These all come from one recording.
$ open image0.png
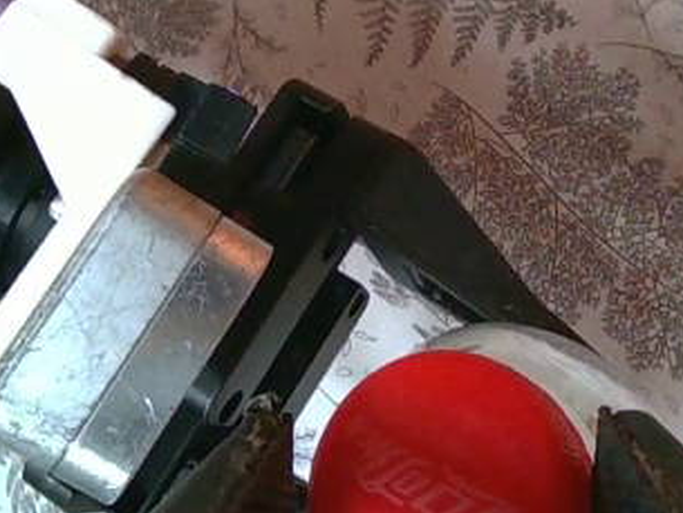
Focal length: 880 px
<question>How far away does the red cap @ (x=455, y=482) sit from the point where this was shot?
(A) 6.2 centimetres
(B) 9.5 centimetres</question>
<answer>B</answer>
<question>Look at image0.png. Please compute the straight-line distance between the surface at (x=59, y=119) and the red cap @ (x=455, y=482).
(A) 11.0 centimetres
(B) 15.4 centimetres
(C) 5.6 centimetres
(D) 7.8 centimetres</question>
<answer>D</answer>
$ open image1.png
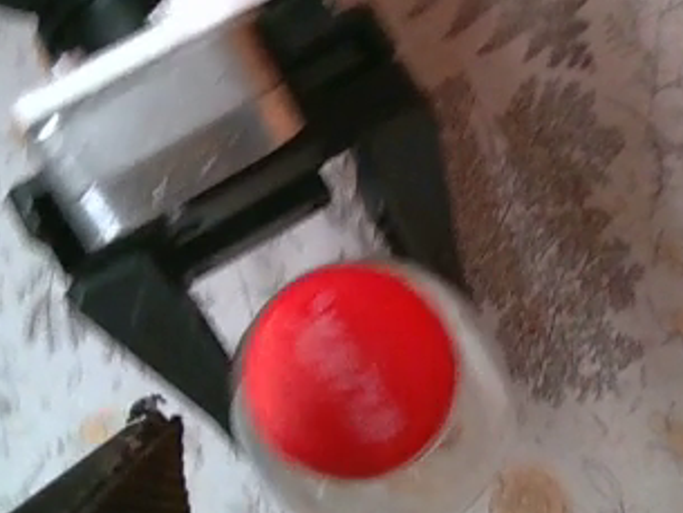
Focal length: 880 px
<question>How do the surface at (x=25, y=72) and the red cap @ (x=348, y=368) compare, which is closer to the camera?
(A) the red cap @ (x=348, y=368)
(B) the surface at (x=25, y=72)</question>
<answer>A</answer>
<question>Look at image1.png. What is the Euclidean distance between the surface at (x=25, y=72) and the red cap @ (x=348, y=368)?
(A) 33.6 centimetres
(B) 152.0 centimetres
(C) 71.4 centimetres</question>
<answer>A</answer>
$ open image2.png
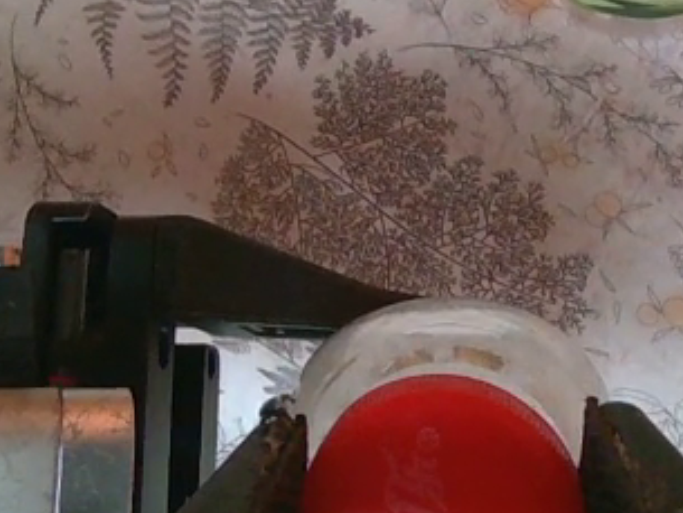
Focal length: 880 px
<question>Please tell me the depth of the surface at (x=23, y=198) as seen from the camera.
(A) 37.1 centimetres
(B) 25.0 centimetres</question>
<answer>A</answer>
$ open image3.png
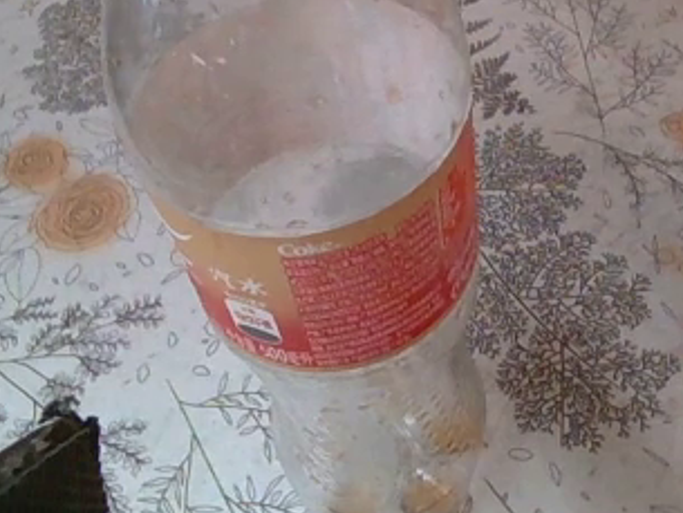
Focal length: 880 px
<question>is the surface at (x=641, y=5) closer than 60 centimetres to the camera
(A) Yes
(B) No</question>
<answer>A</answer>
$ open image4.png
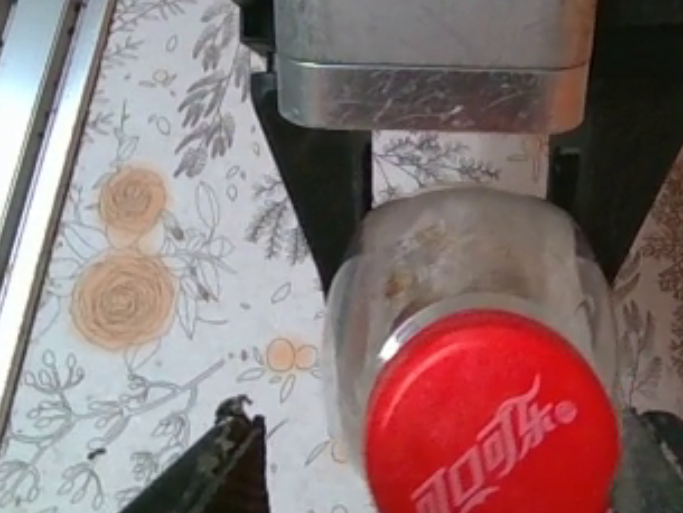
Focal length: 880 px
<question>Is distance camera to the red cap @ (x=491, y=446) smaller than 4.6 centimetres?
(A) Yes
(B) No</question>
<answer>B</answer>
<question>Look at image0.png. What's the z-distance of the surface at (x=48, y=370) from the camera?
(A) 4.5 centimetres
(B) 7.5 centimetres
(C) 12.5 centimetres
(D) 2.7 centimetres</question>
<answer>C</answer>
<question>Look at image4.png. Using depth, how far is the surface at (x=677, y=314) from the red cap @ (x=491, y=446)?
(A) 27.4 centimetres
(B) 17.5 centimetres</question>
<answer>A</answer>
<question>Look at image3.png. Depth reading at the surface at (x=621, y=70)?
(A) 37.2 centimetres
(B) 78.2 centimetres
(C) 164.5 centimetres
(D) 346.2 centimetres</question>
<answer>A</answer>
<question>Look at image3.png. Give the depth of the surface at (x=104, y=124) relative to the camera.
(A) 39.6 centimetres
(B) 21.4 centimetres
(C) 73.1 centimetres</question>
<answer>A</answer>
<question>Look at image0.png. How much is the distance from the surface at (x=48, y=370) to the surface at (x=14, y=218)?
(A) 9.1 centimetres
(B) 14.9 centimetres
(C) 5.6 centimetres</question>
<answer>A</answer>
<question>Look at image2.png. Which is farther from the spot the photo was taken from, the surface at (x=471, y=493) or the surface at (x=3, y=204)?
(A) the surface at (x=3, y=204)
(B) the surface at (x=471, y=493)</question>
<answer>A</answer>
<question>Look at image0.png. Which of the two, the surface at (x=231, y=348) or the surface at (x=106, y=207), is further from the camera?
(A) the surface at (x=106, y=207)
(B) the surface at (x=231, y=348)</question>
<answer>B</answer>
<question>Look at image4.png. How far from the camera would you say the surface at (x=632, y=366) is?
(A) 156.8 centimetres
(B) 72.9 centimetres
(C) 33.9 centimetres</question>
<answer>C</answer>
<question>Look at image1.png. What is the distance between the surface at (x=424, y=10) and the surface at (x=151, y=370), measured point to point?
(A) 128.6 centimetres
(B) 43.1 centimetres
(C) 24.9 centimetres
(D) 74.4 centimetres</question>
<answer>C</answer>
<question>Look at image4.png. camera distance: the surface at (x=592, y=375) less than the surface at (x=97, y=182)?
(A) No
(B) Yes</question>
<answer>B</answer>
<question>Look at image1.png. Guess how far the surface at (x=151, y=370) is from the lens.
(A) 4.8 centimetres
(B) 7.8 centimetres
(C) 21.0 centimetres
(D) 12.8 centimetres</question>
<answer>C</answer>
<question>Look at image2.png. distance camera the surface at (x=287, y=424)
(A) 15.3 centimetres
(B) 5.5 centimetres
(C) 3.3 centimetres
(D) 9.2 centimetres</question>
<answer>D</answer>
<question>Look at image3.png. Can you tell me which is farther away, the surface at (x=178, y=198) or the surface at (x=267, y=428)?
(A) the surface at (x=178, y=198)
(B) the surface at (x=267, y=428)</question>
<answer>B</answer>
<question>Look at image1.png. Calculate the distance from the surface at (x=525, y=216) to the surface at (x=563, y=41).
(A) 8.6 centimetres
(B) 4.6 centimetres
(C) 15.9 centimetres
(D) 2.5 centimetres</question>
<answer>A</answer>
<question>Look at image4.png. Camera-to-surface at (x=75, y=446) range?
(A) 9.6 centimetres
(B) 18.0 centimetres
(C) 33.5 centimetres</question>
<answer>C</answer>
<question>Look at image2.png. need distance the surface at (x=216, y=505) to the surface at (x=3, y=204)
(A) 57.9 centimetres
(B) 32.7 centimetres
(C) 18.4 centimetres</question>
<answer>B</answer>
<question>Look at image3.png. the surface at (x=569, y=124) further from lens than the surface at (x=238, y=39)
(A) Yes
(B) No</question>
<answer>A</answer>
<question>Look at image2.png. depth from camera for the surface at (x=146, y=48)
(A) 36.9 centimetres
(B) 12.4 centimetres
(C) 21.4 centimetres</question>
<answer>A</answer>
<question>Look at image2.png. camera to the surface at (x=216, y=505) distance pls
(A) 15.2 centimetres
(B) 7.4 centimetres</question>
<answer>B</answer>
